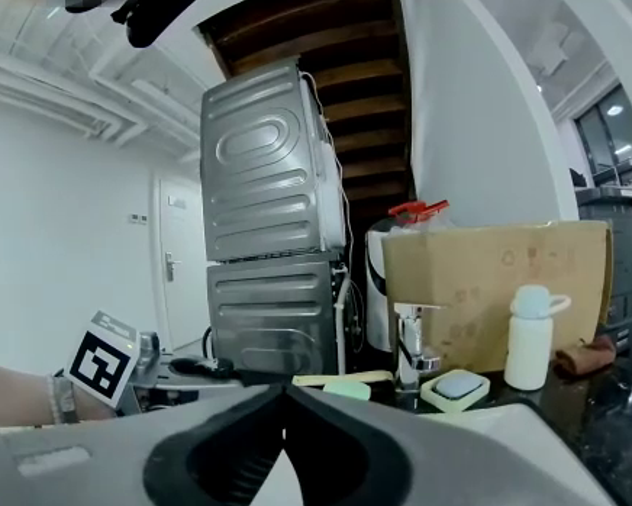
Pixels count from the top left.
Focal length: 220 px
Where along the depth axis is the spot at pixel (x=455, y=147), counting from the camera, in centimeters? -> 124.0 cm
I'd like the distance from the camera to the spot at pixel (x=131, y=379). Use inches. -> 5.7 in
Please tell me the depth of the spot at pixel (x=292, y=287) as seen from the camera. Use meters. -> 0.736 m
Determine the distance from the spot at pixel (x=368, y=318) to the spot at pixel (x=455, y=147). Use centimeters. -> 121.1 cm
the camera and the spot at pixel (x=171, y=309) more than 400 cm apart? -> no
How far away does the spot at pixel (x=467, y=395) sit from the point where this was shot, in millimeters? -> 290 mm
